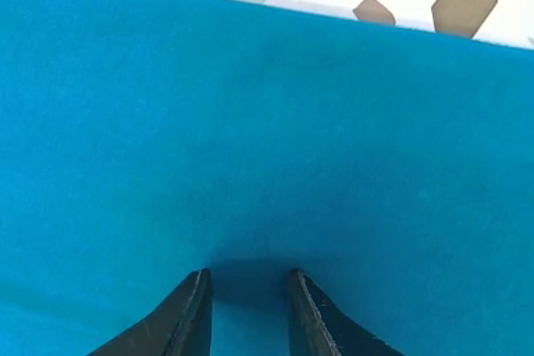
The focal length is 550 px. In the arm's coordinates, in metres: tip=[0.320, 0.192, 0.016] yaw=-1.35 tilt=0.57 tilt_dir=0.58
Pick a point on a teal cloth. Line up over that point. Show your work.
Teal cloth: pixel (29, 149)
Where the gripper would land: (252, 276)
Error right in the image ≈ -0.063 m
Error up in the image ≈ 0.034 m
Image right, in the arm's axes = (cos(yaw), sin(yaw)) = (cos(-1.35), sin(-1.35)) = (0.219, -0.976)
Image up, in the arm's axes = (-sin(yaw), cos(yaw)) = (0.976, 0.219)
Move = error right * image right + error up * image up = -0.063 * (0.219, -0.976) + 0.034 * (0.976, 0.219) = (0.019, 0.069) m
Target = tip + move = (0.320, 0.192) + (0.019, 0.069) = (0.339, 0.261) m
Distance to move = sqrt(0.019^2 + 0.069^2) = 0.072 m
Lined up before moving (within 0.02 m)? 0.072 >= 0.02, so no
